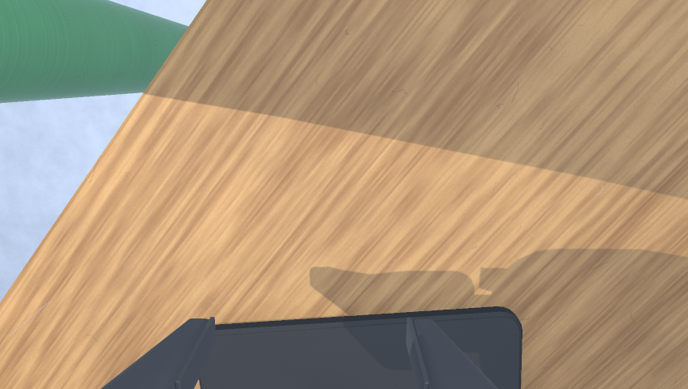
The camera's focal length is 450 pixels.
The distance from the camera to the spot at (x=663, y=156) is twenty centimetres.
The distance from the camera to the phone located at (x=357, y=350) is twenty-one centimetres.
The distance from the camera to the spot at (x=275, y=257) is twenty-one centimetres.
